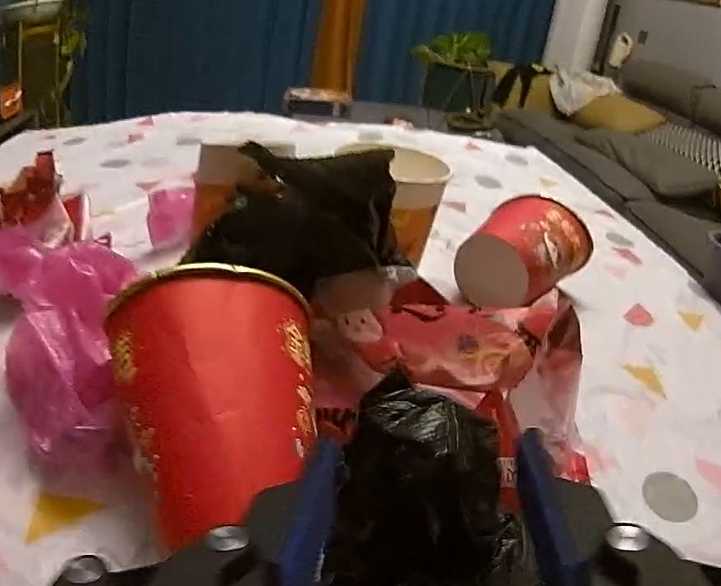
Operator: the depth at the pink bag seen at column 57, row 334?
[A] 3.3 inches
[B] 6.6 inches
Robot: [B] 6.6 inches
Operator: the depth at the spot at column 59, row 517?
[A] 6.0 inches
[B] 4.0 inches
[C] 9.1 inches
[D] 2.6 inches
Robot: [A] 6.0 inches
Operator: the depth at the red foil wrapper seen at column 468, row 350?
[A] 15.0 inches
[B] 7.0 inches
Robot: [B] 7.0 inches
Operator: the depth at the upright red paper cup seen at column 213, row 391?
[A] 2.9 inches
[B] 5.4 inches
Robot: [B] 5.4 inches
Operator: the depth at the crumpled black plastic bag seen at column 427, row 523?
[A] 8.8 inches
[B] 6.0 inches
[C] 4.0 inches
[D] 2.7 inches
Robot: [C] 4.0 inches
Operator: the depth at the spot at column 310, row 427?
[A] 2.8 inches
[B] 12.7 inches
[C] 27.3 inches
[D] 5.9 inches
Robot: [D] 5.9 inches
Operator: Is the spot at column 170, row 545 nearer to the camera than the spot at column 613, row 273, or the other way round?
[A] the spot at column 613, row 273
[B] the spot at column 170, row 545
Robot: [B] the spot at column 170, row 545
